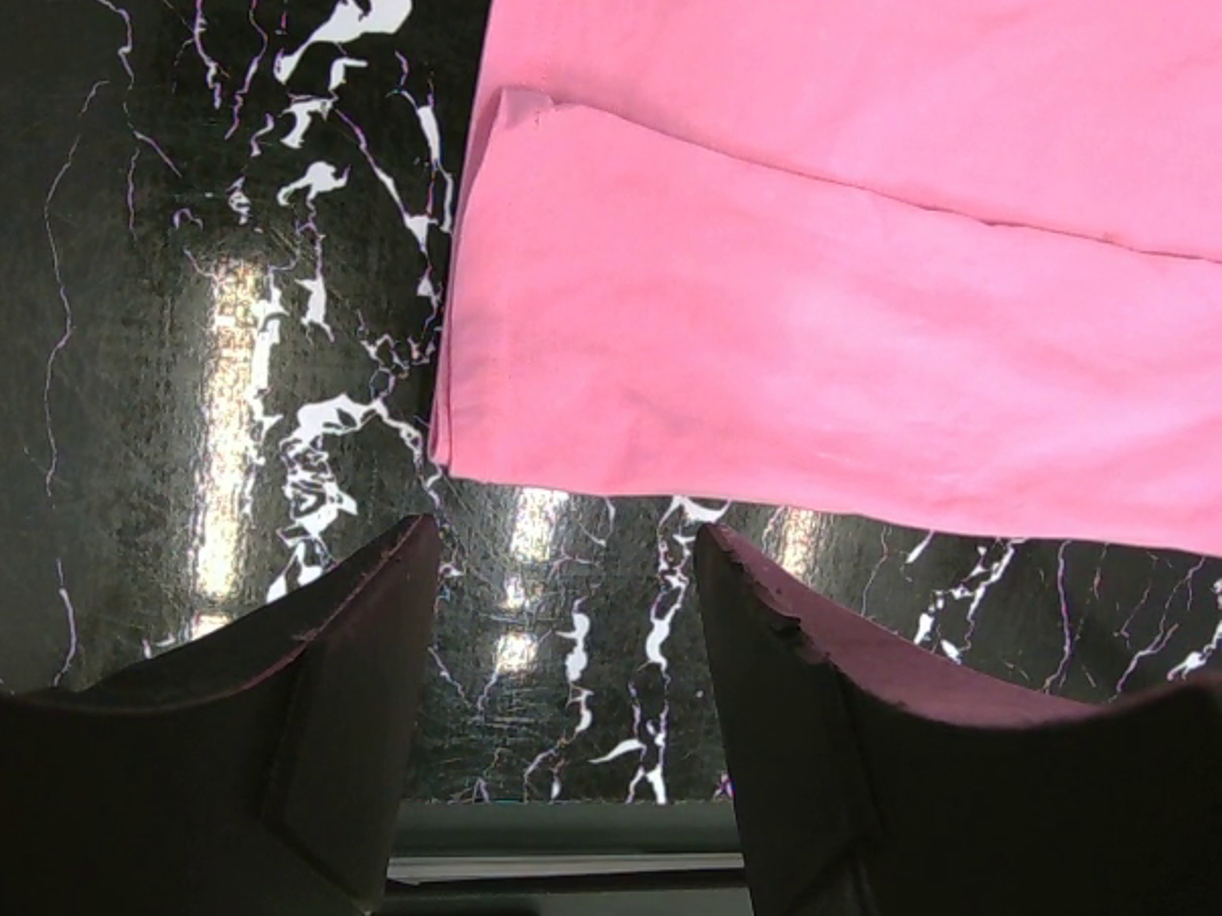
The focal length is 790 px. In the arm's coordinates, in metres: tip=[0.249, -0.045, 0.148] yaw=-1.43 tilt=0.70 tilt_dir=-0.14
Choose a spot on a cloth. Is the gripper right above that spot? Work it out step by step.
Cloth: at (831, 232)
Going straight down, the gripper lands at: (485, 424)
Error right in the image ≈ 0.132 m
Error up in the image ≈ 0.067 m
Image right, in the arm's axes = (cos(yaw), sin(yaw)) = (cos(-1.43), sin(-1.43)) = (0.140, -0.990)
Image up, in the arm's axes = (-sin(yaw), cos(yaw)) = (0.990, 0.140)
Move = error right × image right + error up × image up = 0.132 × (0.140, -0.990) + 0.067 × (0.990, 0.140) = (0.085, -0.121) m
Goal = tip + move = (0.249, -0.045) + (0.085, -0.121) = (0.334, -0.166) m
Length of the move = √(0.085² + (-0.121)²) = 0.148 m
Lined up (within 0.02 m)? 0.148 ≥ 0.02, so no
